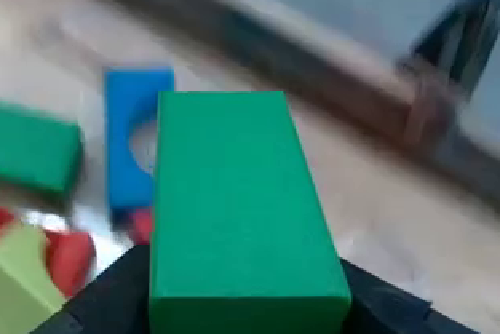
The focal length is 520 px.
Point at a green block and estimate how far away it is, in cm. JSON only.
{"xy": [232, 232], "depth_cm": 8.5}
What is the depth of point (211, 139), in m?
0.11
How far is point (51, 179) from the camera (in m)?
0.20
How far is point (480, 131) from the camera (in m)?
0.24
